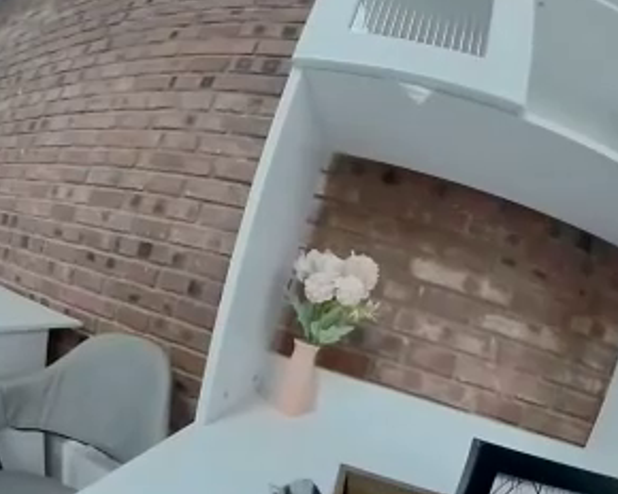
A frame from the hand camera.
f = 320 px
* **the container at <367, 492> distance from lens (centimetres):** 15.1
* **z offset the spot at <124, 275> from the spot at <591, 426> (centimetres):** 29.3
* **depth margin the spot at <62, 456> over the spot at <197, 431> (centimetres):** 31.9
* **the spot at <503, 213> z-depth (centimetres):** 64.8
* **estimated depth of the spot at <408, 412> (centimetres):** 53.0
